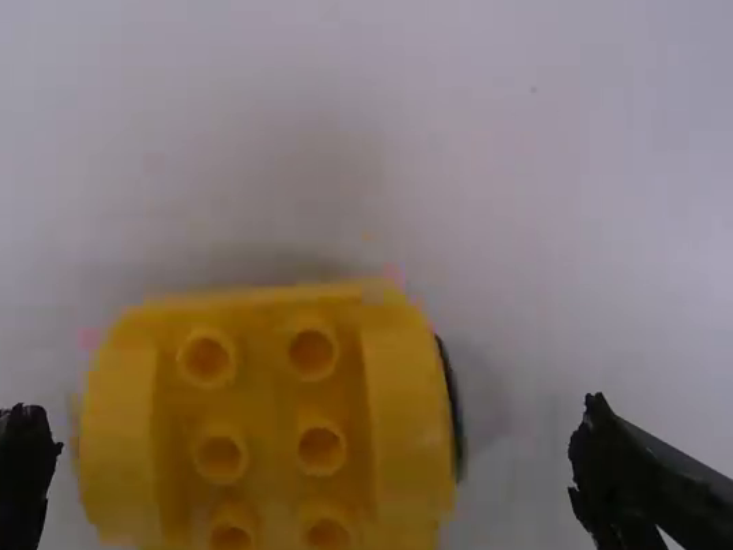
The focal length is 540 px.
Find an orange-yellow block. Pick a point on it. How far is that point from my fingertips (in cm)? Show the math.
Where the fingertips would meet: pixel (310, 438), depth ~ 9.5 cm
Orange-yellow block: pixel (266, 425), depth ~ 8.2 cm
Ahead = object depth - fingertip depth = 8.2 - 9.5 = -1.3 cm
Right of the fingertips ~ -0.7 cm
Down from the fingertips ~ -0.7 cm
Distance = sqrt(ahead**2 + right**2 + down**2) = sqrt((-1.3)**2 + (-0.7)**2 + (-0.7)**2) = 1.6 cm
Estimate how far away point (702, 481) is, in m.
0.07
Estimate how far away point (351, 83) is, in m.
0.10
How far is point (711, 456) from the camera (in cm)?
11.3
